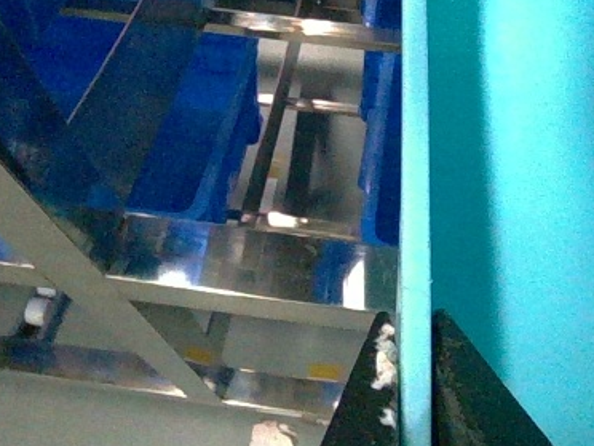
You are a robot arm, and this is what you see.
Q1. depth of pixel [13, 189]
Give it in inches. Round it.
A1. It's roughly 10 in from the lens.

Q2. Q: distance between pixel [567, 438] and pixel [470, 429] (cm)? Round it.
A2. They're about 11 cm apart.

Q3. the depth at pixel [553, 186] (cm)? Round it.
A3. It's roughly 19 cm from the lens.

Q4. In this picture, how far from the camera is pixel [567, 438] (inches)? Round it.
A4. It's about 6 in away.

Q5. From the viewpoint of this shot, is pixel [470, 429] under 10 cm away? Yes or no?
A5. Yes

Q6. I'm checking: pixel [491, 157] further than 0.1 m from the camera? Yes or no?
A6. Yes

